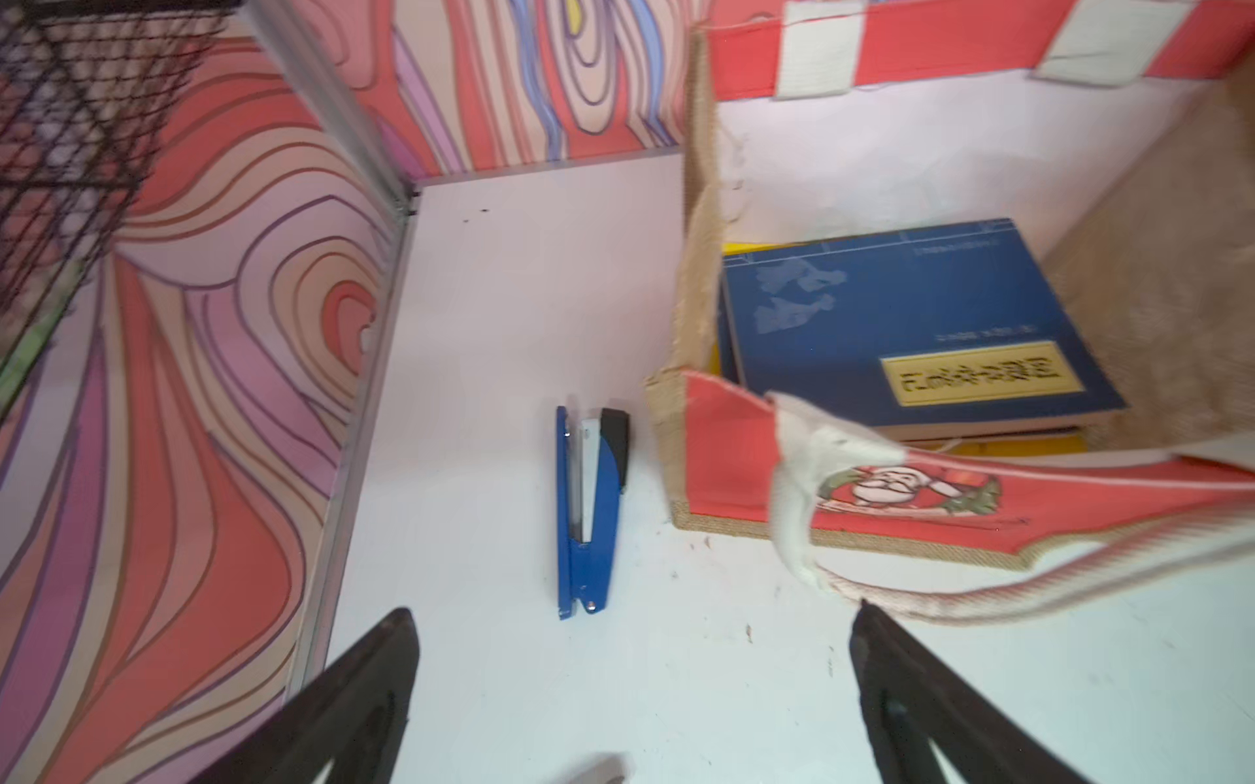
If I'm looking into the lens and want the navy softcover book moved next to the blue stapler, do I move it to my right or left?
right
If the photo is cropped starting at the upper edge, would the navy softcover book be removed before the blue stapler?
yes
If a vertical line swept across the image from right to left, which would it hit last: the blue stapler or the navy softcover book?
the blue stapler
